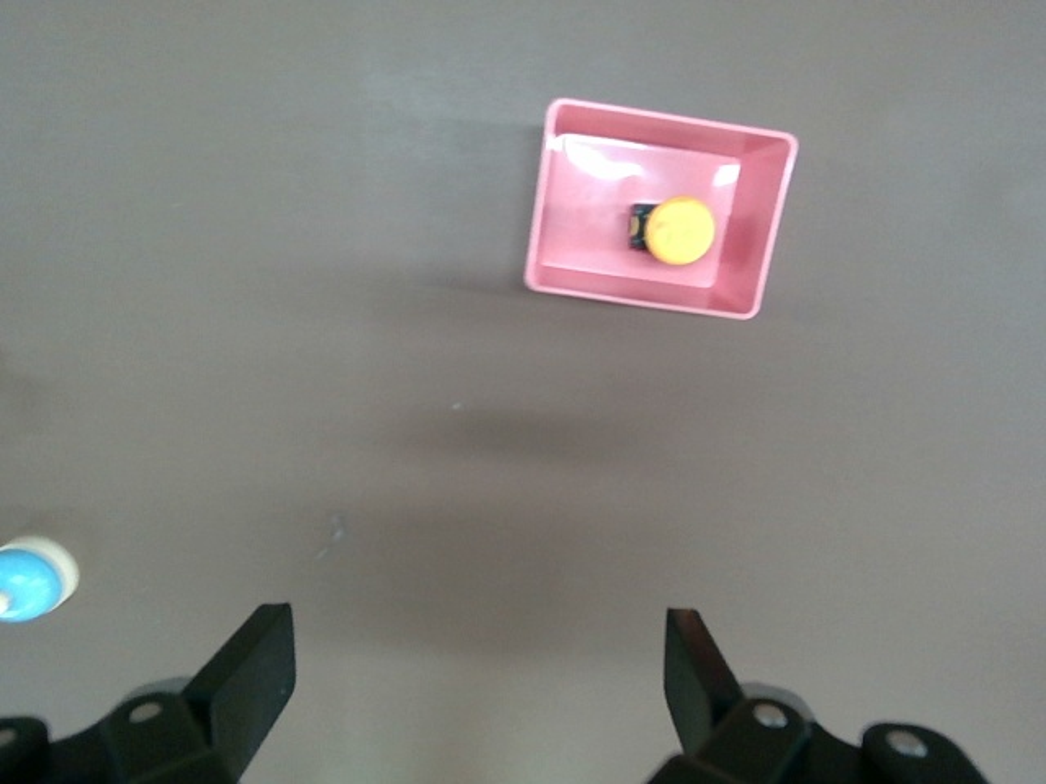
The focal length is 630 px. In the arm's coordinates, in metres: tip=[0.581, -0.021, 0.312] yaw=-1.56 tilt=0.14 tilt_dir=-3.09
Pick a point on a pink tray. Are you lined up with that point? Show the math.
Pink tray: at (566, 231)
Spot straight below the gripper: (504, 366)
Gap right in the image ≈ 0.045 m
Gap up in the image ≈ 0.097 m
Image right, in the arm's axes = (cos(yaw), sin(yaw)) = (cos(-1.56), sin(-1.56)) = (0.011, -1.000)
Image up, in the arm's axes = (-sin(yaw), cos(yaw)) = (1.000, 0.011)
Move = gap right · image right + gap up · image up = 0.045 · (0.011, -1.000) + 0.097 · (1.000, 0.011) = (0.097, -0.044) m
New position = tip + move = (0.581, -0.021) + (0.097, -0.044) = (0.678, -0.065) m
Length of the move = √(0.097² + (-0.044)²) = 0.107 m
Lined up (within 0.02 m)? 0.107 ≥ 0.02, so no
